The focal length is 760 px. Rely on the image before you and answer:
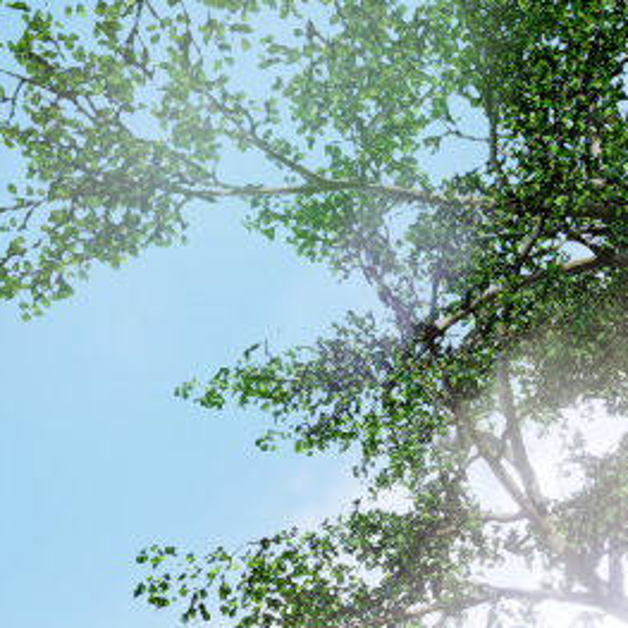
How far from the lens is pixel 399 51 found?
9.59 m

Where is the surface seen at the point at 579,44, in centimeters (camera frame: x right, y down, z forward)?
(626, -622, 1718)

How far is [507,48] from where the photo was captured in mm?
15475

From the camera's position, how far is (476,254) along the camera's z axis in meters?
18.7

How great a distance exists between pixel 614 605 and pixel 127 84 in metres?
14.9

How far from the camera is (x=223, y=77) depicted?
12.8 metres

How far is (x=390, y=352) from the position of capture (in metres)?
16.9

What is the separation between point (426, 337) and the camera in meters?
16.9

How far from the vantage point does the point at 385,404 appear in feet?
136

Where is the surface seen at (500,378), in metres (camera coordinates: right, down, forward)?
(5.17, 1.74, 19.92)

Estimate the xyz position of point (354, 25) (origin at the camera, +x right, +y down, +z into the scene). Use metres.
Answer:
(0.59, -3.30, 9.06)

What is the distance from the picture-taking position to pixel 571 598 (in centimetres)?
1670

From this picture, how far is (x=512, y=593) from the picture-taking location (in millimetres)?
16278
